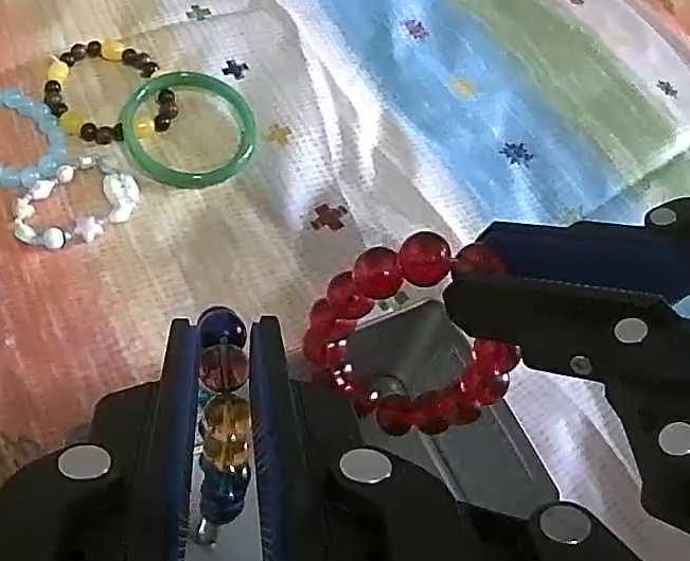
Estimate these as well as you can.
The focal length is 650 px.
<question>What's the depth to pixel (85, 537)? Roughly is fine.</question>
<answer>I'd say 7 cm.</answer>
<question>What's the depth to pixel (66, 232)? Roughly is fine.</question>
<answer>I'd say 29 cm.</answer>
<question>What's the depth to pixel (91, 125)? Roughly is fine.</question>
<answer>I'd say 33 cm.</answer>
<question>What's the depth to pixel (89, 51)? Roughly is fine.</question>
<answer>I'd say 35 cm.</answer>
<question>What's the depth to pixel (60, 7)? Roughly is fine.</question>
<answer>I'd say 37 cm.</answer>
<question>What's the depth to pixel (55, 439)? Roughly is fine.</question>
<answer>I'd say 24 cm.</answer>
